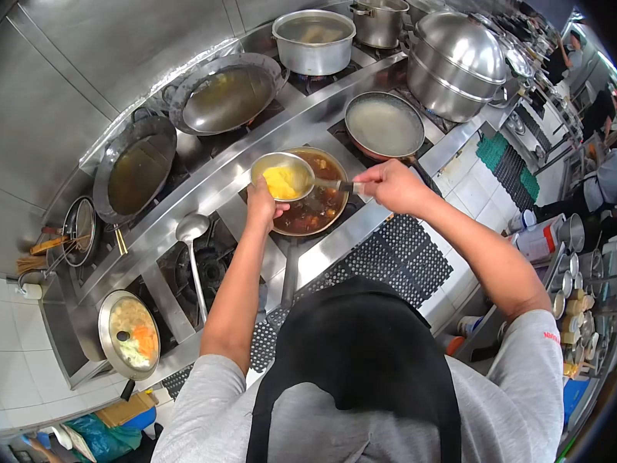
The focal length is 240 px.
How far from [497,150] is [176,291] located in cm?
254.4

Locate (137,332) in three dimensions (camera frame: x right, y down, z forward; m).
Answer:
(-0.591, 0.365, 0.616)

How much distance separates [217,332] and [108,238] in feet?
2.08

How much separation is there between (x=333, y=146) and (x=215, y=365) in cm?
75.3

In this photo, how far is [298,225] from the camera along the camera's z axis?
66.9 cm

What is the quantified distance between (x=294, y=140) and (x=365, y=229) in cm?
40.8

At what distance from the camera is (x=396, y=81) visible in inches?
38.82

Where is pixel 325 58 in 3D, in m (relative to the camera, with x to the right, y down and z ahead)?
(0.075, -0.618, 0.687)

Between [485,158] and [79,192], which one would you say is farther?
[485,158]

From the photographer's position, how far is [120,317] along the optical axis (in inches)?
24.54

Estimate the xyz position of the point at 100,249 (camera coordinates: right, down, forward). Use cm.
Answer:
(-75.9, 7.3, 61.7)

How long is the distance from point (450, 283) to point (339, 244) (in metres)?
1.14

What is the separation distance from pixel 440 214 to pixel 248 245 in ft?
1.11

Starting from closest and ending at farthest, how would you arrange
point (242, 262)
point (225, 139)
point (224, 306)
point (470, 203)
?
point (224, 306)
point (242, 262)
point (225, 139)
point (470, 203)

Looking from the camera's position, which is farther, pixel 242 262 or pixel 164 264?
pixel 164 264

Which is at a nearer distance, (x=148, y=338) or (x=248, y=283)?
(x=248, y=283)

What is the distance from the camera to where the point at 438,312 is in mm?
1344

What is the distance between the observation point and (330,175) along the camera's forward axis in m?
0.69

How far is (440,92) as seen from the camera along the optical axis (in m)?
0.71

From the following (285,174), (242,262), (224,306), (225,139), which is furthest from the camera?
(225,139)

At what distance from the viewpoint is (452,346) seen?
1009mm

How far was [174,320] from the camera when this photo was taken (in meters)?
0.68

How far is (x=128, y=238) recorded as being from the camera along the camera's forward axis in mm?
659
